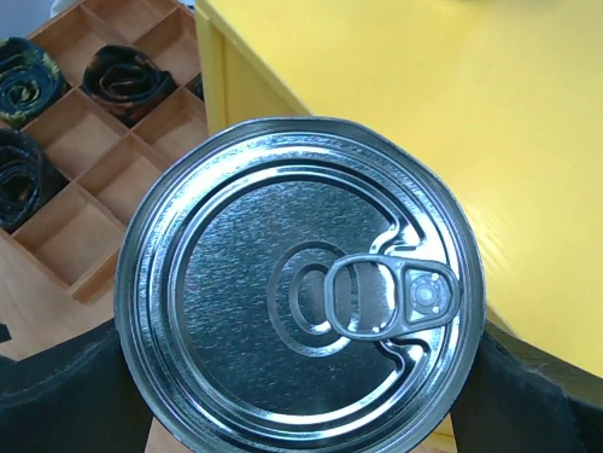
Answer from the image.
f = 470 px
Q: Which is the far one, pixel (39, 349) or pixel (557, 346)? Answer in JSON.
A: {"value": "pixel (39, 349)"}
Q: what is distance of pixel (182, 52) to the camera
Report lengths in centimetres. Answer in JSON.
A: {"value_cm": 63.5}
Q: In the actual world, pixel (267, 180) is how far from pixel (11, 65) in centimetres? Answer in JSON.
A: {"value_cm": 57.1}
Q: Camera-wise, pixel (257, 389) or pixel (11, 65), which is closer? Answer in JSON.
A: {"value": "pixel (257, 389)"}
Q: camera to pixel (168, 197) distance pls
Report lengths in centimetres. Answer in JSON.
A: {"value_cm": 10.8}
